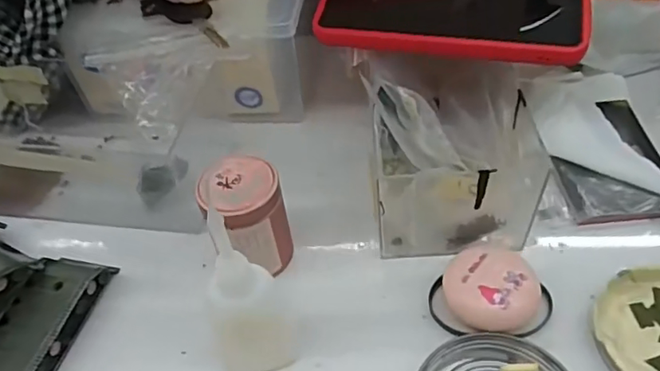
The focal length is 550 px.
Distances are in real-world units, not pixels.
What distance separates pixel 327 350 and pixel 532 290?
112 millimetres

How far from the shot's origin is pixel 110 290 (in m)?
0.334

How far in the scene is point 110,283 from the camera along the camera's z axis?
33.6cm

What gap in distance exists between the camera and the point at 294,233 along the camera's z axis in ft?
1.156

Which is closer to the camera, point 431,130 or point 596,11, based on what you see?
point 431,130

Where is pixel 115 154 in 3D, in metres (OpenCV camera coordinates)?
(-0.161, -0.023, 0.418)

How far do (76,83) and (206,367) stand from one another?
0.799 feet

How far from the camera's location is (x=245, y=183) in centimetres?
29.6

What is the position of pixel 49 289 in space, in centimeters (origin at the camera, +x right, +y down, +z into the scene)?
(-16.4, 6.1, 32.4)

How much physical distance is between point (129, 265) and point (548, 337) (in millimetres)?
245

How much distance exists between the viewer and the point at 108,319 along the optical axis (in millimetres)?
323

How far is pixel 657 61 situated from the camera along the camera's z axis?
41.3 cm

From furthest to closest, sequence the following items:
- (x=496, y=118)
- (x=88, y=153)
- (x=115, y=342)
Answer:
(x=88, y=153), (x=496, y=118), (x=115, y=342)

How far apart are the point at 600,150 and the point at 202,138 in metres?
0.265

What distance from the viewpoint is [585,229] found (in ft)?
1.097

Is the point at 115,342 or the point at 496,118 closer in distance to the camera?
the point at 115,342

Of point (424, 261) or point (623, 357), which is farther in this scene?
point (424, 261)

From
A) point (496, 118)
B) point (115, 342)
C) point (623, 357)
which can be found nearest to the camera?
point (623, 357)

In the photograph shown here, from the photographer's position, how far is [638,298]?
0.979ft

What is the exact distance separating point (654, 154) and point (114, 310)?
1.158 feet

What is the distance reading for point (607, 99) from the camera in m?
0.400

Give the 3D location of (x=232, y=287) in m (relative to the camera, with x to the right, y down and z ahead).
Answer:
(-0.044, 0.046, 0.250)

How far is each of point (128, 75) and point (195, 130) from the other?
55mm
